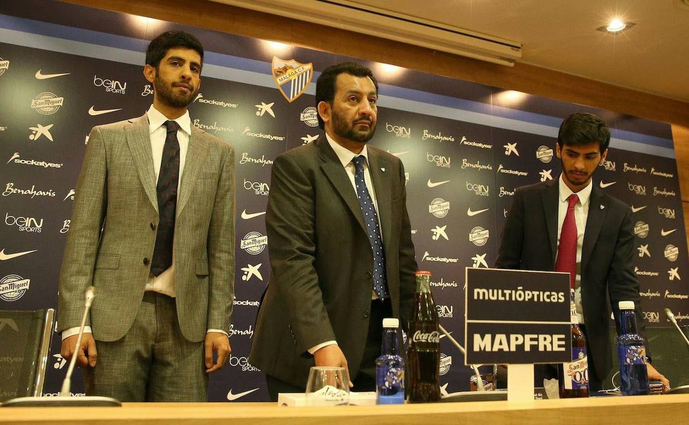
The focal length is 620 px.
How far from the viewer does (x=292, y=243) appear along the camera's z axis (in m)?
1.71

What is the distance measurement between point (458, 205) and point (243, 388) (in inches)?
81.6

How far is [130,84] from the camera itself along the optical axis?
3770 millimetres

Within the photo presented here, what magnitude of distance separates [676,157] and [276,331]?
531 centimetres

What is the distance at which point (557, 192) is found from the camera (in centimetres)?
241

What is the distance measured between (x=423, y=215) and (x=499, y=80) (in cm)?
148

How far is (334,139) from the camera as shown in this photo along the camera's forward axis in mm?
1969

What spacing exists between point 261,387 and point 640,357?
2586 mm

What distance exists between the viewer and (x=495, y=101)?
500 centimetres

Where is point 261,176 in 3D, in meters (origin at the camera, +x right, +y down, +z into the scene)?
(-0.53, -0.23, 4.00)

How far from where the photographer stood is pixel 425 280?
1.28m

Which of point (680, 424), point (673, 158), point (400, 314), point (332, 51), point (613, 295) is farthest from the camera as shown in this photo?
point (673, 158)

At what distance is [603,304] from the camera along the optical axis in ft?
7.14

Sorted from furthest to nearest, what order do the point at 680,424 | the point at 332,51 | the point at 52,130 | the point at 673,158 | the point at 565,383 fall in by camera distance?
the point at 673,158
the point at 332,51
the point at 52,130
the point at 565,383
the point at 680,424

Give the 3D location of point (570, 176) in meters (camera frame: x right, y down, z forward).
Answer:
(0.86, -0.14, 2.36)

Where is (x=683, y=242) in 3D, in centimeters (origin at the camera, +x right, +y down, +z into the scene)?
(301, 26, 549)

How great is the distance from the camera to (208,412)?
0.77 meters

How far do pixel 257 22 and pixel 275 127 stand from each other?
818 millimetres

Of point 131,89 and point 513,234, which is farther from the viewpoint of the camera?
point 131,89

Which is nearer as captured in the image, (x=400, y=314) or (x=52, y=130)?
(x=400, y=314)

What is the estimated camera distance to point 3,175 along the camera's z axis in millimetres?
3426

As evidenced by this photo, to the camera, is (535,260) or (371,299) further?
(535,260)

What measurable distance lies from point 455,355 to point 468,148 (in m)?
1.58
